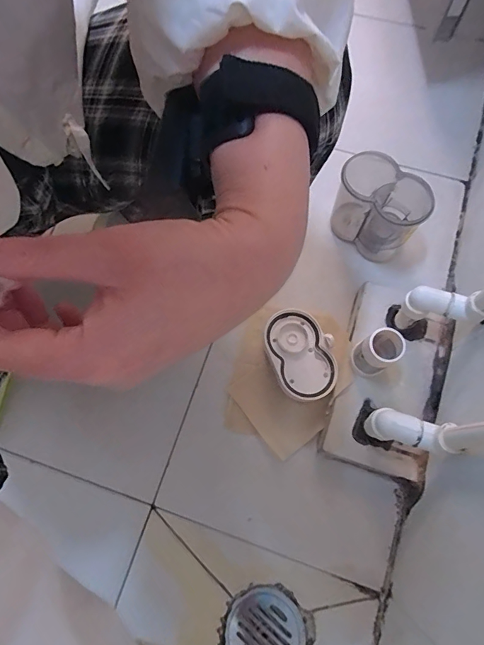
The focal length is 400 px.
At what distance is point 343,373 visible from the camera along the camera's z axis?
532 millimetres

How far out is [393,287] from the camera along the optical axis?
574 millimetres

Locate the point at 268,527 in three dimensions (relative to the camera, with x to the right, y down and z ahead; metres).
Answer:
(0.034, 0.261, 0.509)

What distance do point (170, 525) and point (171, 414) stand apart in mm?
140

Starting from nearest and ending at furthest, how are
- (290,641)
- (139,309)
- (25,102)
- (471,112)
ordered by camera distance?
(139,309)
(25,102)
(290,641)
(471,112)

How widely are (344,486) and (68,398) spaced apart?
382 mm

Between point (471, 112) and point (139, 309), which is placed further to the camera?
point (471, 112)

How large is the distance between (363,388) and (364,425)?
2.01 inches

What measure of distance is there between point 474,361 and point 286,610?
14.50 inches

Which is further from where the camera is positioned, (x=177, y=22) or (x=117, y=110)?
(x=117, y=110)

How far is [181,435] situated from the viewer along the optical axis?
55.1 centimetres

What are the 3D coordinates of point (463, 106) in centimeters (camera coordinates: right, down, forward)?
(38.6, -37.8, 70.0)

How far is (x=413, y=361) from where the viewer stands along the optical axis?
0.523 metres

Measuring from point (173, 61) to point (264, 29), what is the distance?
52mm

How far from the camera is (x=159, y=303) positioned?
0.150 m

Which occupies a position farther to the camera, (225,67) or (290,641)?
(290,641)

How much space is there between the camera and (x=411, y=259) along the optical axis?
0.611 meters

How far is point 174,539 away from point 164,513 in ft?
0.110

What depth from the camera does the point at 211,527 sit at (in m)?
0.511

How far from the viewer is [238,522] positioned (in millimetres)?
513

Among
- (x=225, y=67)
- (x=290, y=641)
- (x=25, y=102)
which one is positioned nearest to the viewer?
(x=225, y=67)

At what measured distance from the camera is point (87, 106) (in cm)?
33.2

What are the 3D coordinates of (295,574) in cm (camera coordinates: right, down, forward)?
(6.6, 30.9, 49.2)
